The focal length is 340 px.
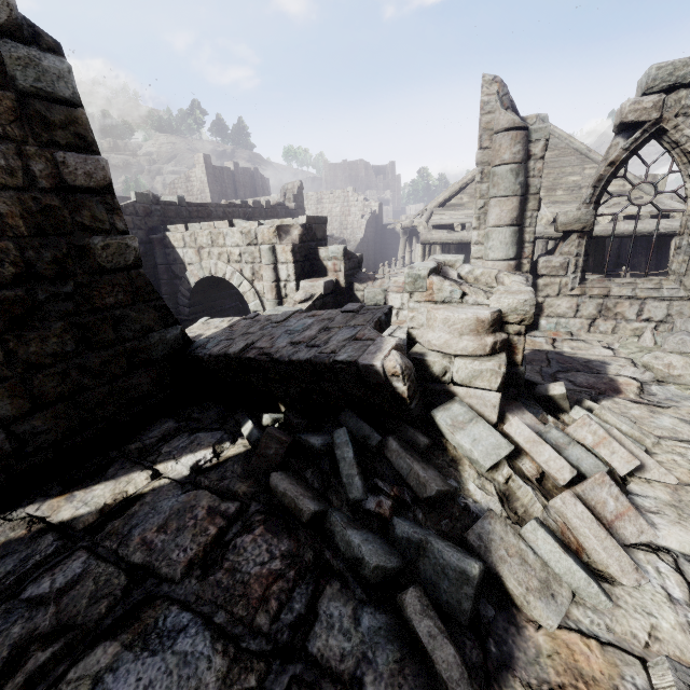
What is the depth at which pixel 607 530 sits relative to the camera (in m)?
2.90

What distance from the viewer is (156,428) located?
5008mm

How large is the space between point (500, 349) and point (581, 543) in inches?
70.5

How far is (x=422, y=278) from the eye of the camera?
3.96 meters

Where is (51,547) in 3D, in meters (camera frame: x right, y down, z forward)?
(-2.68, 1.84, 3.14)

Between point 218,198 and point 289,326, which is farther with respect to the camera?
point 218,198

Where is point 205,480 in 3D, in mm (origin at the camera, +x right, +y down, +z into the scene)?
(-1570, 1521, 3879)

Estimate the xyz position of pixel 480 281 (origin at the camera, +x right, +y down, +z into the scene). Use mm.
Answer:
(1860, -867, 4742)

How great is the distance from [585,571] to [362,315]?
318cm

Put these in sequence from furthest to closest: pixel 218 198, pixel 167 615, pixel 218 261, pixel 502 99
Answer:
pixel 218 198 → pixel 218 261 → pixel 502 99 → pixel 167 615

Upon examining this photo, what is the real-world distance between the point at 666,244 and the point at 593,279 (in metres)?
8.98

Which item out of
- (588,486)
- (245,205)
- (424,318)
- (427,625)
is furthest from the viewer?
(245,205)

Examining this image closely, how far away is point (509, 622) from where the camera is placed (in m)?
2.32

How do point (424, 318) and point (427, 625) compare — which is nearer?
point (427, 625)

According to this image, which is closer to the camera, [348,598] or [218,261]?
[348,598]

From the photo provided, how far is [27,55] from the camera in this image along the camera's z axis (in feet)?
11.7

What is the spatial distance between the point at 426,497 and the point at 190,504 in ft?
7.85

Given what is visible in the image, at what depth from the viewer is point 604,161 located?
24.2 feet

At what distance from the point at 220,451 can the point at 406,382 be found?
2645 mm

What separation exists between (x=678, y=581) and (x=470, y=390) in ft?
6.57

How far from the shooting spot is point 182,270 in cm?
1144

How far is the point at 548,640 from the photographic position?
2.21 m

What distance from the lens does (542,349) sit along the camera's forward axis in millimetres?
7086
